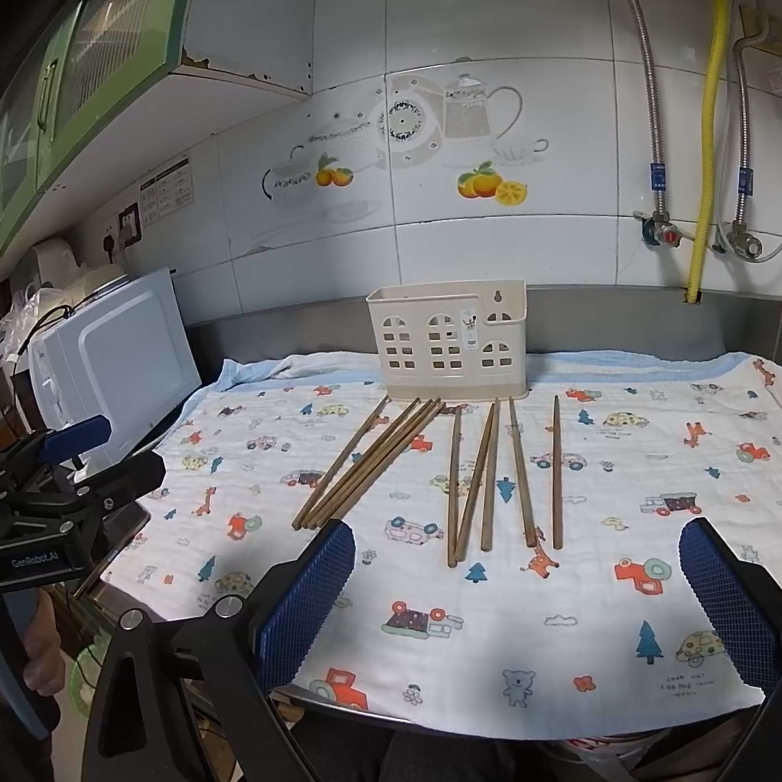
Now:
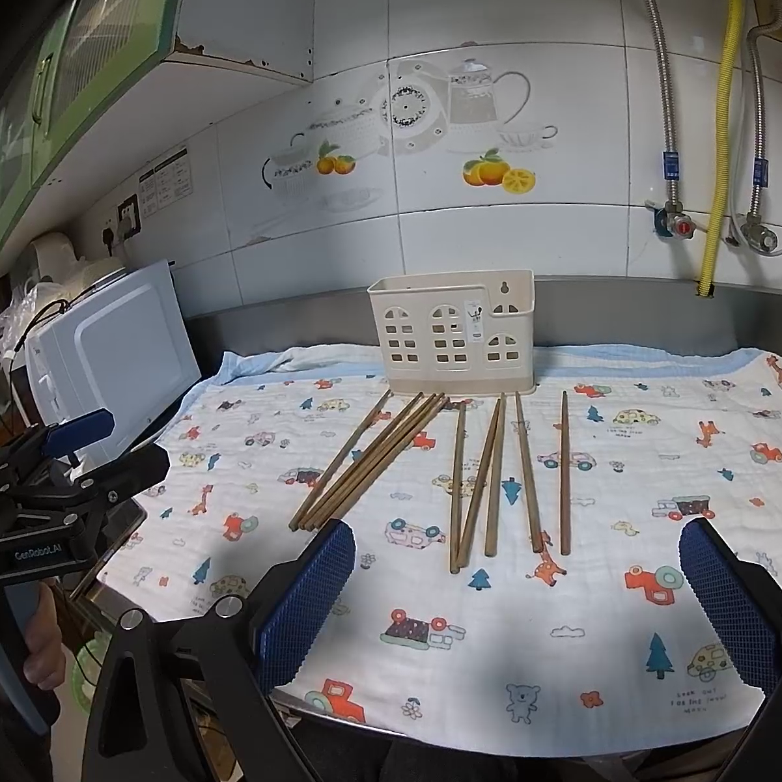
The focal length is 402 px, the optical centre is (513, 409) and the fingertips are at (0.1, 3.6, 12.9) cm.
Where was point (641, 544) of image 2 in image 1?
[630, 538]
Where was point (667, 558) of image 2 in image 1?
[655, 551]
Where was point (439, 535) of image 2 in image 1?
[437, 532]
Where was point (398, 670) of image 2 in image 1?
[399, 658]
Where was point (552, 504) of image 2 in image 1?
[545, 502]
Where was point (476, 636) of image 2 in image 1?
[474, 625]
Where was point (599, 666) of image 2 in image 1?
[591, 652]
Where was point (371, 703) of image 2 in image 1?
[373, 690]
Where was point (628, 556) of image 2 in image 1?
[617, 549]
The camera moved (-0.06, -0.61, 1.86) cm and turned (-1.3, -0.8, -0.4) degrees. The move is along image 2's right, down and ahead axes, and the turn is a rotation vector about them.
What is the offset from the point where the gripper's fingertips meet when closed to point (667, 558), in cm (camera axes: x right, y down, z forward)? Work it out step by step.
Match in image 1: (655, 551)
Lens distortion: too large to triangulate
Depth by eye ≈ 28.1 cm
Right of the camera ≈ 12.0 cm
Down from the camera ≈ 11.6 cm
Offset = (right, down, depth) - fingertips = (12.0, 11.6, 28.1) - (0.1, 3.6, 12.9) = (11.9, 8.0, 15.2) cm
Is that point where the fingertips would close? no
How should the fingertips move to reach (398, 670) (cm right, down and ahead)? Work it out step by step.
Match in image 1: (399, 658)
Lens distortion: too large to triangulate
Depth by eye ≈ 21.3 cm
Right of the camera ≈ -7.4 cm
Down from the camera ≈ 16.9 cm
Offset = (right, down, depth) - fingertips = (-7.4, 16.9, 21.3) - (0.1, 3.6, 12.9) = (-7.5, 13.3, 8.4) cm
Is that point where the fingertips would close? no
